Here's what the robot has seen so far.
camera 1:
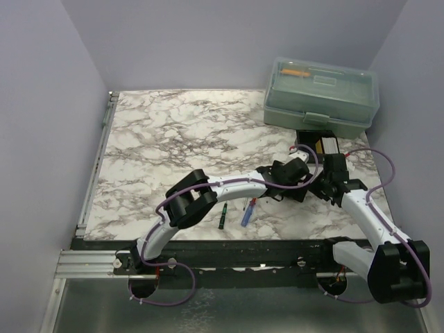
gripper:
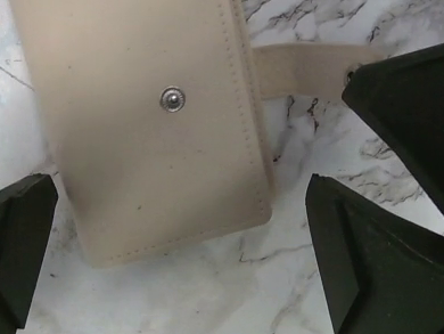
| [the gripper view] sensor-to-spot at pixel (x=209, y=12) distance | 150 mm |
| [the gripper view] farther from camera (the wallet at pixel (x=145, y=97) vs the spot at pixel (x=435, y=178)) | the wallet at pixel (x=145, y=97) |
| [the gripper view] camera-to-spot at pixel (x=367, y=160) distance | 203 mm |
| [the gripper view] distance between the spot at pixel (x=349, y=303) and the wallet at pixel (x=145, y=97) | 89 mm |
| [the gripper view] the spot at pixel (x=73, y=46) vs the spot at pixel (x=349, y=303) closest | the spot at pixel (x=349, y=303) |
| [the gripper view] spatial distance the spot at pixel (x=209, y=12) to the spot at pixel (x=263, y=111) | 46 mm |
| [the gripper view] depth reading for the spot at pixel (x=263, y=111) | 177 mm |
